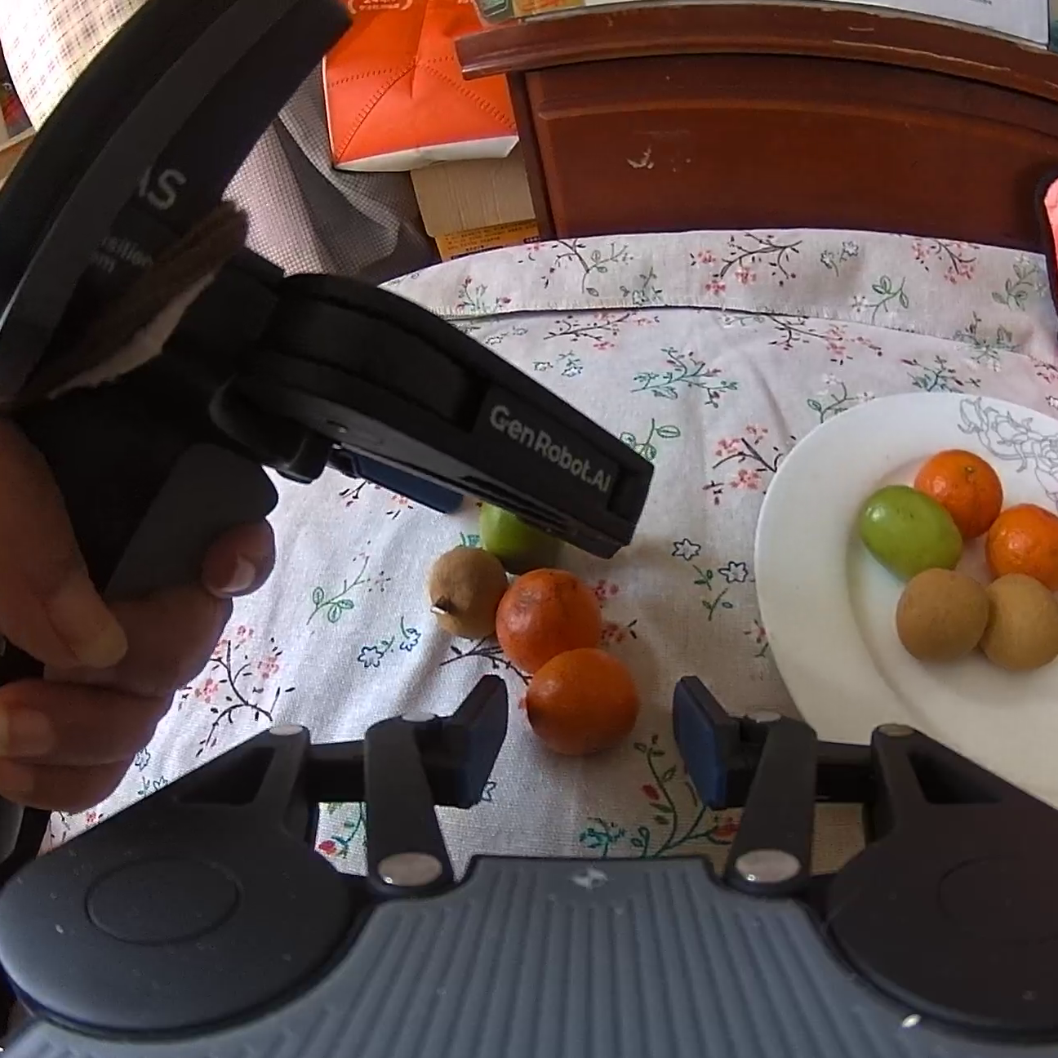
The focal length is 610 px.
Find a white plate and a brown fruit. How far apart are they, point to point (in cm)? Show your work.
White plate: at (793, 571), depth ~ 18.1 cm
Brown fruit: at (470, 599), depth ~ 18.7 cm
Difference in the image plane ~ 10.0 cm
Depth difference = 18.7 - 18.1 = 0.6 cm
Distance = sqrt(difference in the image plane**2 + depth difference**2) = sqrt(10.0**2 + 0.6**2) = 10.0 cm
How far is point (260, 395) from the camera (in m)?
0.09
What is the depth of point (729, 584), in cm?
20.1
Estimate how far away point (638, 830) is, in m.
0.15
